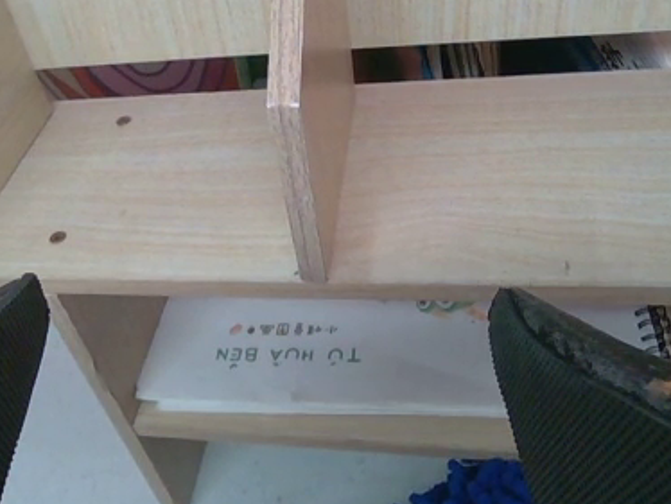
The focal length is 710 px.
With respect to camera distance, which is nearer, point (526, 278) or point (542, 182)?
point (526, 278)

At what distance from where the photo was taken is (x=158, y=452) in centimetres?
44.1

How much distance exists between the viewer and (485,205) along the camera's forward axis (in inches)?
12.34

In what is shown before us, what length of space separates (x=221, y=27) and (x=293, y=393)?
0.20m

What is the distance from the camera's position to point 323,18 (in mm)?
277

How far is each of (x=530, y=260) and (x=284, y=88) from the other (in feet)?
0.40

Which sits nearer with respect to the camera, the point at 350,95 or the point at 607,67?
the point at 350,95

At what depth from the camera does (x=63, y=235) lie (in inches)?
13.14

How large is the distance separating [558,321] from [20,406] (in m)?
0.10

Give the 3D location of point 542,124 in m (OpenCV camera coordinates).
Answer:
(0.099, -0.062, 0.348)

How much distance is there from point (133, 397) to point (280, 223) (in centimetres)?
15.7

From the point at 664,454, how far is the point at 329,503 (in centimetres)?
43.0

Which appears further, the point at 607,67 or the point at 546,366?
the point at 607,67

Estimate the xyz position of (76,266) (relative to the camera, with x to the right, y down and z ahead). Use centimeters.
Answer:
(-11.9, 0.7, 31.8)

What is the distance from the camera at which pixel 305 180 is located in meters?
0.26

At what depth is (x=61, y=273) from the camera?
31.6 centimetres

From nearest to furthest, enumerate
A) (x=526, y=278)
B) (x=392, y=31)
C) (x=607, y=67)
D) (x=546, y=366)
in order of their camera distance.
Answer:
1. (x=546, y=366)
2. (x=526, y=278)
3. (x=392, y=31)
4. (x=607, y=67)

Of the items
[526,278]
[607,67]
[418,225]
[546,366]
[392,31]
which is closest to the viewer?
[546,366]

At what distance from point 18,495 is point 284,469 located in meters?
0.20

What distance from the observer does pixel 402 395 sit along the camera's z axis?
38.3 centimetres

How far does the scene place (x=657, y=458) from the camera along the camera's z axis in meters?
0.09

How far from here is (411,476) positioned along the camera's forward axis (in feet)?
1.64

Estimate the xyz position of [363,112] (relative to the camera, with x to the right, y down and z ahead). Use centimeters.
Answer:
(1.4, -7.4, 37.5)
